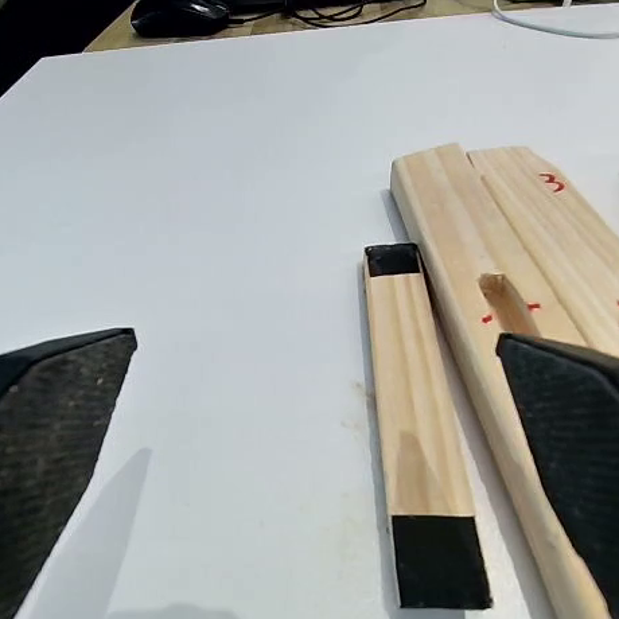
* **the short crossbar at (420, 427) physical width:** 0.027 m.
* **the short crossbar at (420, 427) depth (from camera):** 0.136 m.
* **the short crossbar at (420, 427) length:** 0.140 m.
